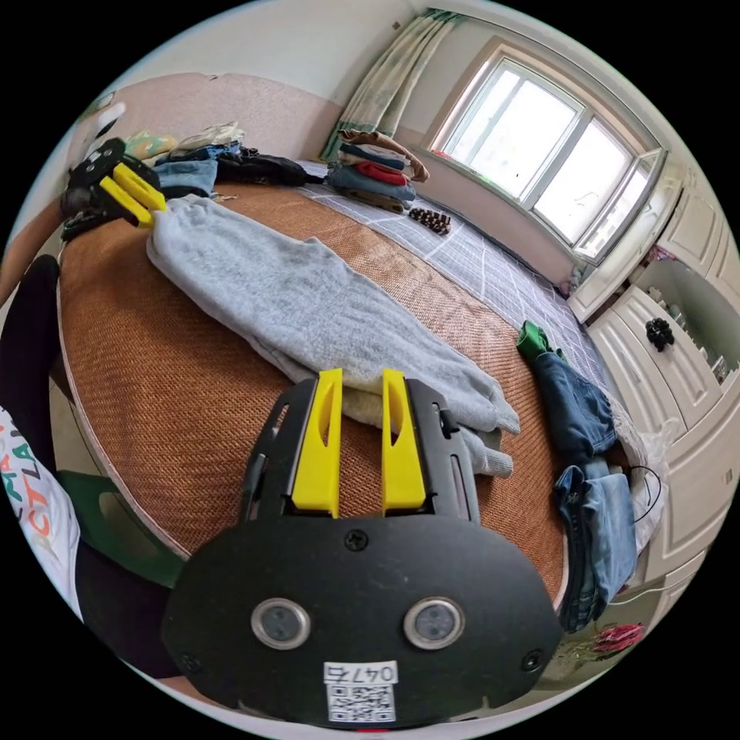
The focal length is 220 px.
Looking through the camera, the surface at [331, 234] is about 52.7 cm away.
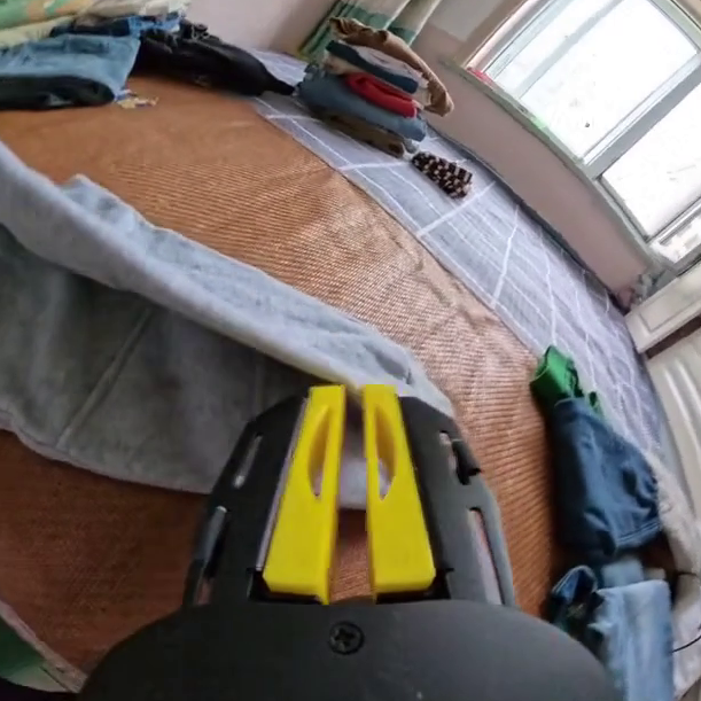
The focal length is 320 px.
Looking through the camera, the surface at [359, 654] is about 3.7 cm away.
